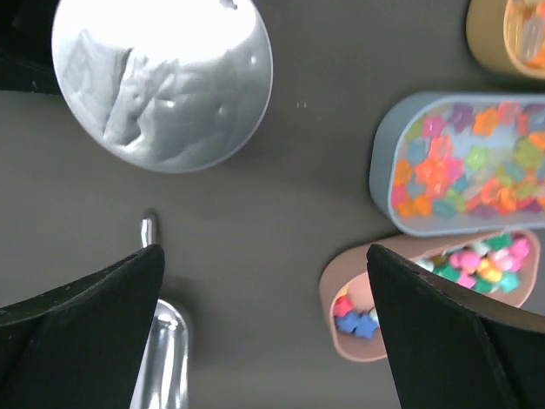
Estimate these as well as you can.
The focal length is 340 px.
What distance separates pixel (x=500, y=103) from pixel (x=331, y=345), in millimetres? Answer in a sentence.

The distance of pixel (x=500, y=103) from pixel (x=331, y=345) is about 266 millimetres.

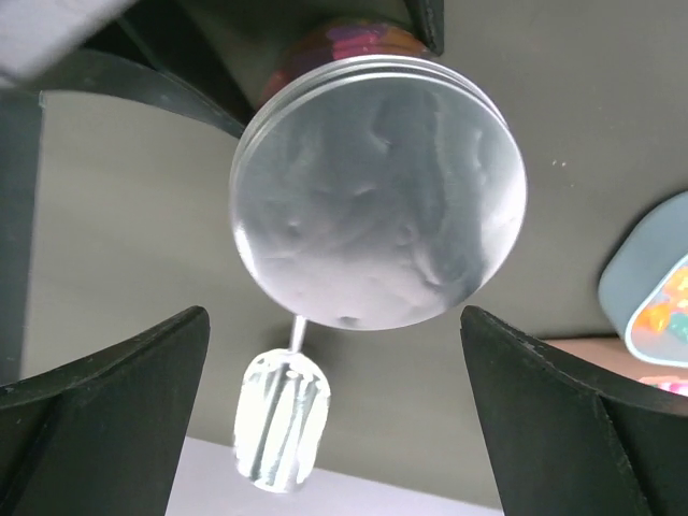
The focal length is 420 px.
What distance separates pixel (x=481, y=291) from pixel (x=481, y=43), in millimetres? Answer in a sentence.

The distance of pixel (x=481, y=291) from pixel (x=481, y=43) is about 146 millimetres.

